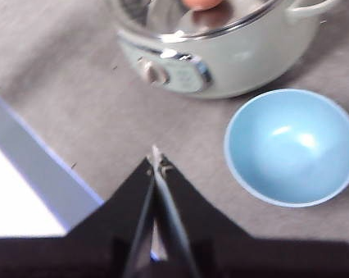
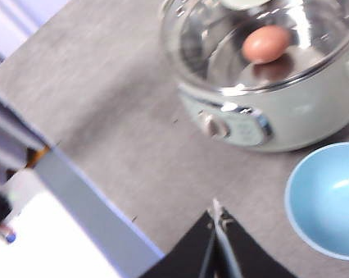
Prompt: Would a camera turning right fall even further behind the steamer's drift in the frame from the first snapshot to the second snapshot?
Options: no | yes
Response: no

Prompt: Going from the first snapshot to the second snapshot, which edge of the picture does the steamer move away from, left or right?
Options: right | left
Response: left

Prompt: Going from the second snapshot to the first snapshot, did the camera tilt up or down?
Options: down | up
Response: down

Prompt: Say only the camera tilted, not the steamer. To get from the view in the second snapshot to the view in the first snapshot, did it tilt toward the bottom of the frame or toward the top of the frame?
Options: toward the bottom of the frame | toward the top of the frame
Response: toward the bottom of the frame

